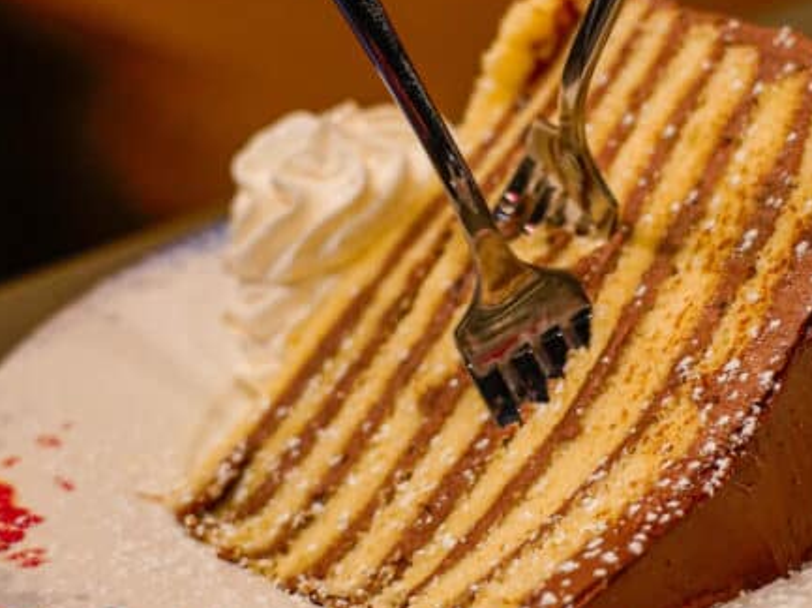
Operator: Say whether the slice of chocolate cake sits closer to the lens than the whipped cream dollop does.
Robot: yes
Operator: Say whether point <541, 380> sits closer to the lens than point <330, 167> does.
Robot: yes
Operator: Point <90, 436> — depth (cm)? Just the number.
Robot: 56.4
